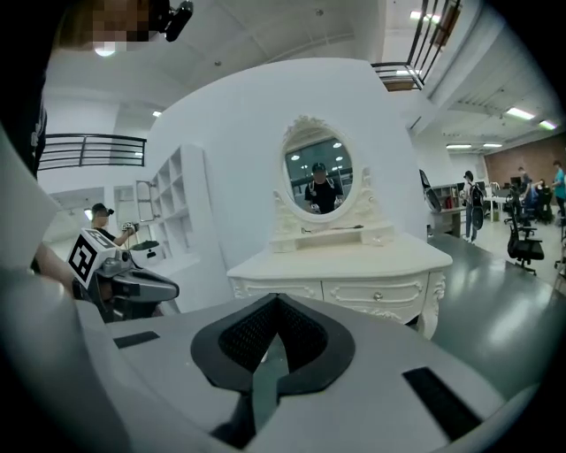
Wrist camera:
Q1. Which one is closer to the lens, the surface at (223, 117) or the table at (355, 270), in this image?
(a) the table at (355, 270)
(b) the surface at (223, 117)
A1. a

Q2. Give me the depth of the surface at (314, 272).
(a) 0.76 meters
(b) 0.50 meters
A2. b

Q3. How far off is the surface at (171, 157) from whoever took this picture?
(a) 0.25 meters
(b) 1.05 meters
(c) 0.12 meters
(d) 0.51 meters
A3. b

Q4. Which is farther out, the surface at (179, 245) or the surface at (216, 156)?
(a) the surface at (179, 245)
(b) the surface at (216, 156)
A4. a

Q5. Check if the surface at (217, 276) is closer to camera than the surface at (265, 239).
(a) Yes
(b) No
A5. b

